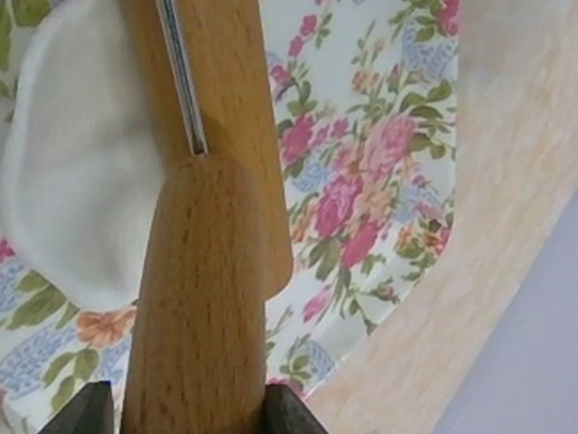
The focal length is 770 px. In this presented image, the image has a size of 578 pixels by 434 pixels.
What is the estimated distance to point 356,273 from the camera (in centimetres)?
36.4

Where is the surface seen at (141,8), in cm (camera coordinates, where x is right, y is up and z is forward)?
(-3.3, 4.6, 17.3)

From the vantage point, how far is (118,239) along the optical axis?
22.4 cm

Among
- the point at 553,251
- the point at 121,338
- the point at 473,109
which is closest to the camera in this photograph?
the point at 121,338

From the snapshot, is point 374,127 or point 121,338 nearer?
point 121,338

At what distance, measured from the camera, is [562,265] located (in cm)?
60.2

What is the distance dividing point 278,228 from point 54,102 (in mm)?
67

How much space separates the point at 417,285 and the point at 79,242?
268 mm

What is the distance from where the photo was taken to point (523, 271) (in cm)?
60.1

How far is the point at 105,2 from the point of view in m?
0.183

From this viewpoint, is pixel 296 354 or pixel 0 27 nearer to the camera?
pixel 0 27

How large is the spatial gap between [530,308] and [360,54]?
39.4 cm

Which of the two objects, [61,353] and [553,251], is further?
[553,251]

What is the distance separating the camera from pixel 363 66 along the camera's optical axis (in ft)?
0.933

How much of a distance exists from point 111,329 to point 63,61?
0.096 m

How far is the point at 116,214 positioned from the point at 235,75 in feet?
0.200

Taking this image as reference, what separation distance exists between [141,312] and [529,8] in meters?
0.288

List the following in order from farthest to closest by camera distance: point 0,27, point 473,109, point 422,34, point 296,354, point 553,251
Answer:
point 553,251, point 473,109, point 296,354, point 422,34, point 0,27

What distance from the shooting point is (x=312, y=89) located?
0.265 meters

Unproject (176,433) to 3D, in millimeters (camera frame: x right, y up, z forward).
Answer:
(-17, -33, 114)

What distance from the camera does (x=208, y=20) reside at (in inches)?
6.81

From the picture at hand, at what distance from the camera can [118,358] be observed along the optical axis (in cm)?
25.6

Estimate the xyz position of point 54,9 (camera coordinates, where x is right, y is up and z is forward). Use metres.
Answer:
(-0.053, 0.046, 0.173)
